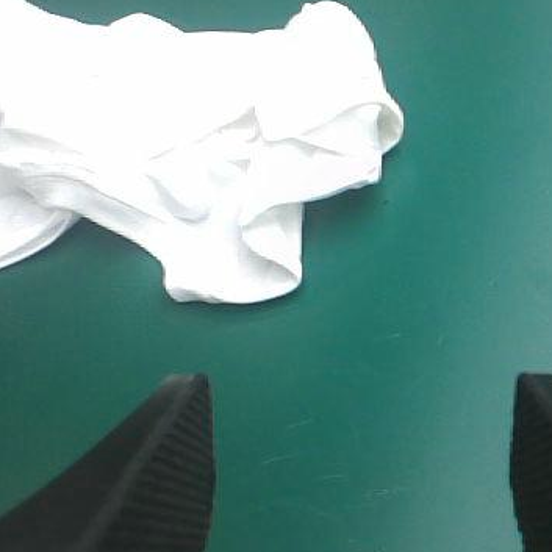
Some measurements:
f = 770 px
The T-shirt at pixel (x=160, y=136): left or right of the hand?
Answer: Left!
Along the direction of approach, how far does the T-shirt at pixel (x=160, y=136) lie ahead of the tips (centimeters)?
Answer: Approx. 38.4cm.
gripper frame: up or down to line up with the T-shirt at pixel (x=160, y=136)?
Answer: Down.
